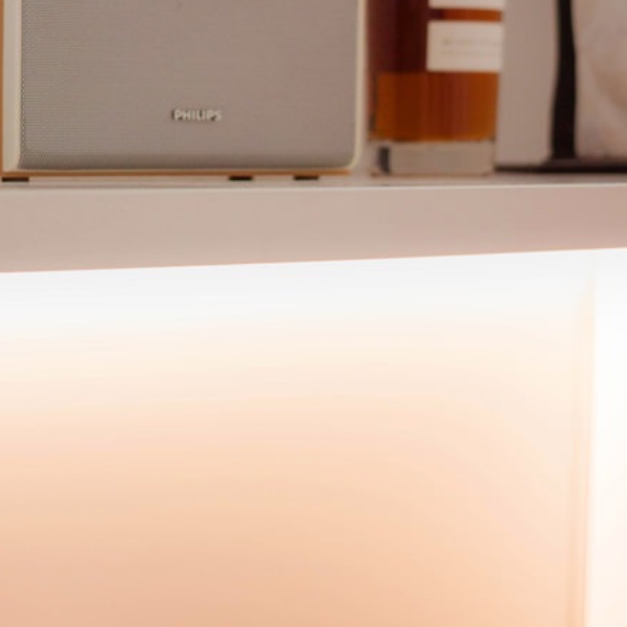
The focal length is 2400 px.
- depth reading for the speaker grille seen at (185, 56): 1.123 m
- camera-to-spot at (434, 70) distance: 1.294 m
- the portable radio seen at (135, 2) depth from viewpoint: 1.116 m
- 3D dist the speaker grille seen at (185, 56) to the portable radio seen at (135, 2): 0.035 m
- depth at the spot at (551, 203): 1.150 m
- 3D distance between the spot at (456, 382) and the spot at (335, 332): 0.082 m
- viewer distance to the spot at (456, 382): 1.266 m
